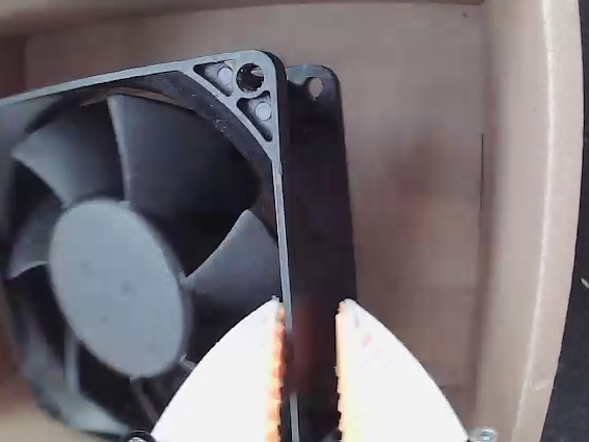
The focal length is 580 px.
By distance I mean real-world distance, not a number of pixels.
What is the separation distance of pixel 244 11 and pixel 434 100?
0.066m

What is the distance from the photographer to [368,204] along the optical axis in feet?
0.574

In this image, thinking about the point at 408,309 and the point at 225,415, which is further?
the point at 408,309

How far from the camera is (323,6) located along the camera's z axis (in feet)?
0.539

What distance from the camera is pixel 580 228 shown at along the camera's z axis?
16.0 cm

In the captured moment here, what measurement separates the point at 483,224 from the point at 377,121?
0.045m

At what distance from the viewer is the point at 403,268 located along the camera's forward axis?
0.581ft

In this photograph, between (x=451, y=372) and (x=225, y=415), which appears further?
(x=451, y=372)

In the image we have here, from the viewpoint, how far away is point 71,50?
0.189 m

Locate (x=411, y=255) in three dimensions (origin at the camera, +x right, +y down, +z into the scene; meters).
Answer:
(0.036, 0.011, 0.175)

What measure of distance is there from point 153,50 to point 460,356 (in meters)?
0.145

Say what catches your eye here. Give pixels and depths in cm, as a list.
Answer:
- fan (140, 253): 15.0 cm

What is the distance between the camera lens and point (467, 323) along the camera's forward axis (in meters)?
0.176

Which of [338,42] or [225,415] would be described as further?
[338,42]

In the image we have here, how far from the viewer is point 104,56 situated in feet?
0.610

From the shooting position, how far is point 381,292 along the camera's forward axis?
181 mm

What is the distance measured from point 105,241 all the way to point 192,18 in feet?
0.257

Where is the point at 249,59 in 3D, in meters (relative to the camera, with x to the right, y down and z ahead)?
(-0.010, -0.037, 0.127)
